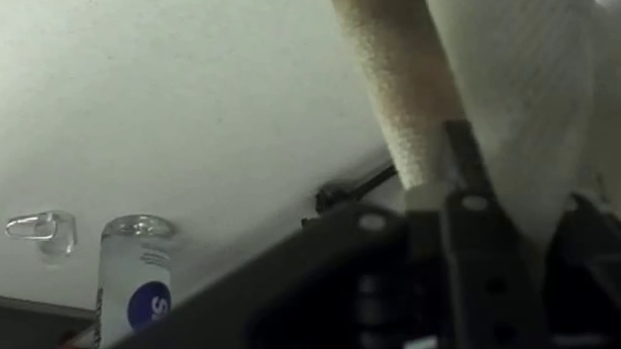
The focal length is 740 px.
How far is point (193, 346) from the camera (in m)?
0.093
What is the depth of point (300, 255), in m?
0.111
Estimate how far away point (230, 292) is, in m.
0.103
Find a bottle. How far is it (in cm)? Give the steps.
Position in the image: (135, 281)
Edge pixels: (98, 280), (169, 285)
Apparent size = √((169 - 98)² + (285 - 280)²) = 71 px
Actual size ≈ 7.1 cm
Depth = focal length × actual size / apparent size = 740 × 7.1 / 71 = 74.0 cm
